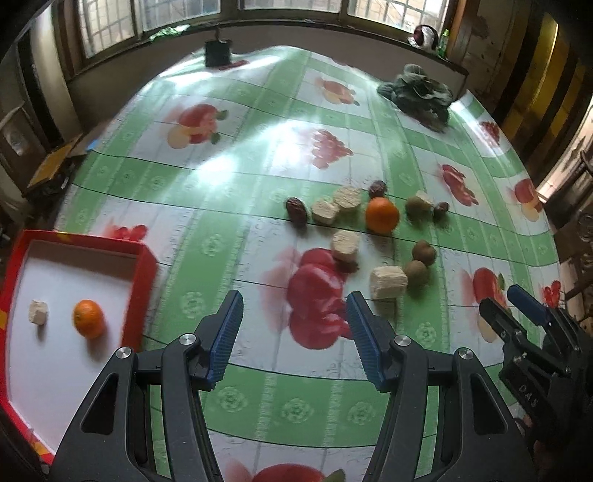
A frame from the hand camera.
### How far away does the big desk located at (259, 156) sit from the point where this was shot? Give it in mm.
Roughly 268 millimetres from the viewpoint.

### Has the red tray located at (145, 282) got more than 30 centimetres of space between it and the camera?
No.

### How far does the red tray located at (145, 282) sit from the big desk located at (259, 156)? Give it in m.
It comes to 0.196 metres.

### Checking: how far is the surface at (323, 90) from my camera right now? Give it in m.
I'd say 0.370 metres.

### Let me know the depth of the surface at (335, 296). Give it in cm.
It's roughly 18.4 centimetres from the lens.

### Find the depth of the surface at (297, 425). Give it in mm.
About 128 millimetres from the camera.

